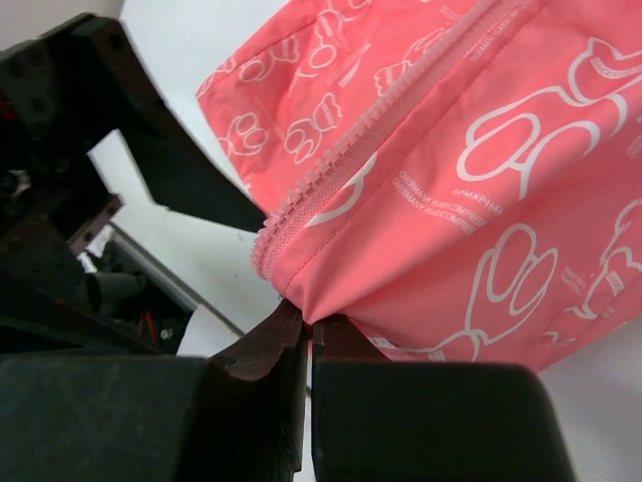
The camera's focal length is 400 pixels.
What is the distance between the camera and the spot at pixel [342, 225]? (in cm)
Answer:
About 10.5 cm.
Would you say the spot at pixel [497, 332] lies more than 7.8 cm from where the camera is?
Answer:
Yes.
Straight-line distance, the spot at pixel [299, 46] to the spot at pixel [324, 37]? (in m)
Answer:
About 0.023 m.
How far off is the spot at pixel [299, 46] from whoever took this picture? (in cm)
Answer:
About 33.3 cm.
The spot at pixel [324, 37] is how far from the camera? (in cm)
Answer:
About 32.8 cm.
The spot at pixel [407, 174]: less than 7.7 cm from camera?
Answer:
No.
